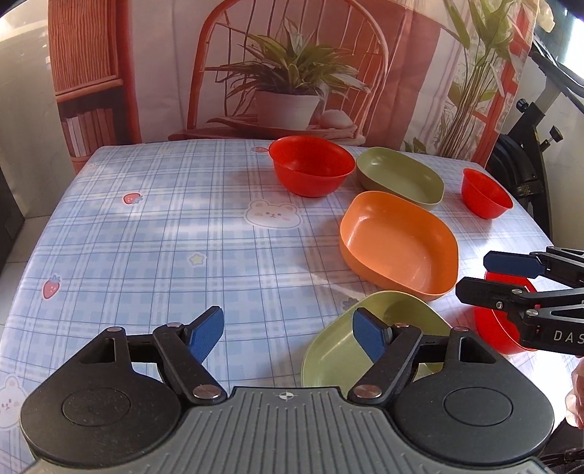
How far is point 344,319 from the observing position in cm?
20.1

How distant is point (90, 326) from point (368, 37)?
60.9cm

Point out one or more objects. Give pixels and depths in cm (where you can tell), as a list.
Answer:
- table (164, 226): 27.0 cm
- exercise bike (529, 153)

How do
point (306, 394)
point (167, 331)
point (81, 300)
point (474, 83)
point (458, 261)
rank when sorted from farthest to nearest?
point (474, 83) → point (458, 261) → point (81, 300) → point (167, 331) → point (306, 394)

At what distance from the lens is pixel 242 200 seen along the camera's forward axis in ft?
1.030

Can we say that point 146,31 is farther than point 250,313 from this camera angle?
Yes

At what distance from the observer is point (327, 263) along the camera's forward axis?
0.266 metres

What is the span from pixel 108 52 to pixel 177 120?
0.206 m

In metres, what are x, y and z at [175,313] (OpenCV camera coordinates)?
(-0.093, 0.054, 0.208)

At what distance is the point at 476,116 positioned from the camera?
0.552 meters

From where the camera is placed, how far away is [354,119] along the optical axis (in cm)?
53.9

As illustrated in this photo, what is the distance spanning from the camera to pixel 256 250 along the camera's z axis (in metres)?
0.265

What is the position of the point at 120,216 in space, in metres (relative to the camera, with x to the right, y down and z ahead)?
(-0.192, -0.036, 0.271)

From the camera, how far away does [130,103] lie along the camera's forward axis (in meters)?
0.398

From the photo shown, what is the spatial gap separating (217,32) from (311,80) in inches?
7.92

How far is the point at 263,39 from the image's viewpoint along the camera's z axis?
375mm

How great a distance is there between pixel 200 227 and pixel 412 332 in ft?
0.779

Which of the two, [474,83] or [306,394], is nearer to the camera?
[306,394]
